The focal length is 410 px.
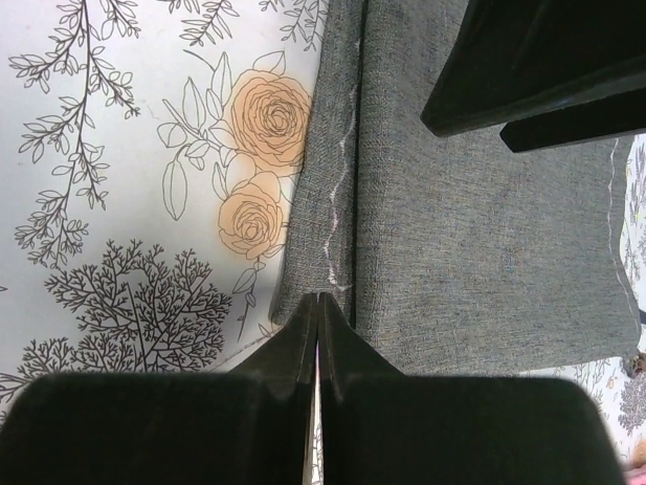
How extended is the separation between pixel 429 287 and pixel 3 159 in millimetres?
174

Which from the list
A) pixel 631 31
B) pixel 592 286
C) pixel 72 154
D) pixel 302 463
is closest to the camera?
pixel 302 463

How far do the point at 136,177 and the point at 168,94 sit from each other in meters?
0.031

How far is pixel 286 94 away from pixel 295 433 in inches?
5.58

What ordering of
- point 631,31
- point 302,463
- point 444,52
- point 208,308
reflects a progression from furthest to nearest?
point 444,52
point 208,308
point 631,31
point 302,463

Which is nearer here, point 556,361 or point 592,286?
point 556,361

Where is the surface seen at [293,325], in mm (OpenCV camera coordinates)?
(-8, 22, 108)

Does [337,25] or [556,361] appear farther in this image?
[556,361]

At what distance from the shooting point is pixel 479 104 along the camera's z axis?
0.128 metres

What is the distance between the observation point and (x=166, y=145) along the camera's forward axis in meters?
0.142

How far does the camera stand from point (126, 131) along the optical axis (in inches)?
5.31

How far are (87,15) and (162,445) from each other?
14.5 cm

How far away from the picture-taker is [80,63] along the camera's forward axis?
127mm

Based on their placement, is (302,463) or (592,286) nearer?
(302,463)

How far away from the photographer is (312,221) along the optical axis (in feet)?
0.556

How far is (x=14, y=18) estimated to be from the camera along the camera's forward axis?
4.68 inches

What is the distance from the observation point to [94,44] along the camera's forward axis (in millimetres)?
130

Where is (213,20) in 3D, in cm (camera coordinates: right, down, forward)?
(-4.0, -8.1, 14.9)

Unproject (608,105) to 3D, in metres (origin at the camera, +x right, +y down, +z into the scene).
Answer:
(0.103, -0.049, 0.148)

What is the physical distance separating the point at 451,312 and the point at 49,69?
19.0 cm

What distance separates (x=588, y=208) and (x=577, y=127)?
16.9cm

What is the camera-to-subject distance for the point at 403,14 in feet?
0.623

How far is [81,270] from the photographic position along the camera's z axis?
0.421 ft
